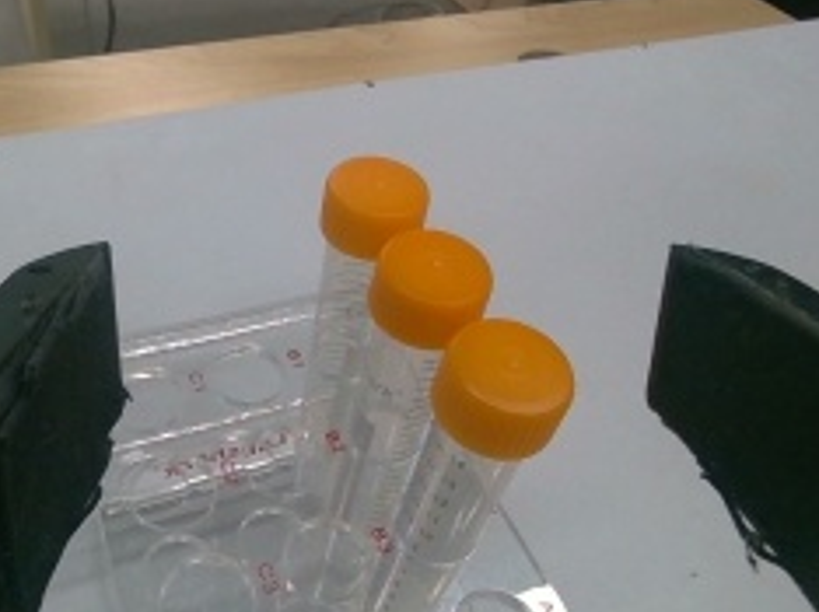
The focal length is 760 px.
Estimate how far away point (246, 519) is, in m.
0.22
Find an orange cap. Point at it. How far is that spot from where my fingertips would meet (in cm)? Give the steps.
Where the fingertips would meet: pixel (375, 293), depth ≈ 11.2 cm
Orange cap: pixel (505, 379), depth ≈ 11.6 cm
Ahead = object depth - fingertip depth = 11.6 - 11.2 = 0.4 cm
Right of the fingertips ≈ 2.0 cm
Down from the fingertips ≈ 1.3 cm
Straight-line distance = √(ahead² + right² + down²) = √(0.4² + 2.0² + 1.3²) = 2.4 cm
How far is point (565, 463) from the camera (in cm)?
25.2
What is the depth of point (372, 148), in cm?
37.2
